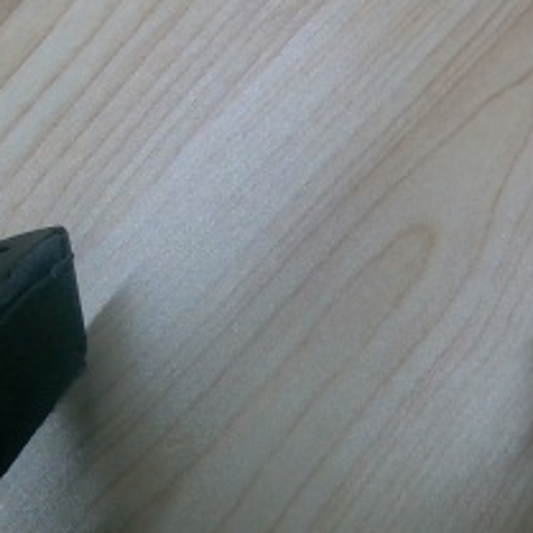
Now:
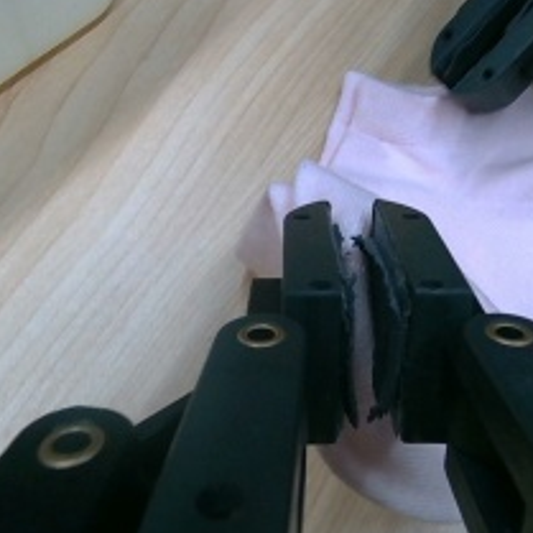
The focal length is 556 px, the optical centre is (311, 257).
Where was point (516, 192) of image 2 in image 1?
out of view
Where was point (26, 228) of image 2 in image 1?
out of view
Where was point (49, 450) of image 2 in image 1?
on the gripper
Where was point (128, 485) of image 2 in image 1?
on the gripper
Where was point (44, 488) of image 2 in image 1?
on the gripper
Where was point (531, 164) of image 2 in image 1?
out of view
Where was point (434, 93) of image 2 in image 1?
out of view
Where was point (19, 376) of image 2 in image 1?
out of view
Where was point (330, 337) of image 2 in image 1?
on the gripper
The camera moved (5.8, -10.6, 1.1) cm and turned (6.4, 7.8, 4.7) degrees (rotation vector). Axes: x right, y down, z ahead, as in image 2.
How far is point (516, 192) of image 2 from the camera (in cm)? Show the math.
In image 1: out of view, so can't triangulate
Estimated depth ≈ 17.3 cm
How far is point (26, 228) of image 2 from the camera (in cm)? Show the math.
In image 1: out of view, so can't triangulate
Estimated depth ≈ 16.0 cm
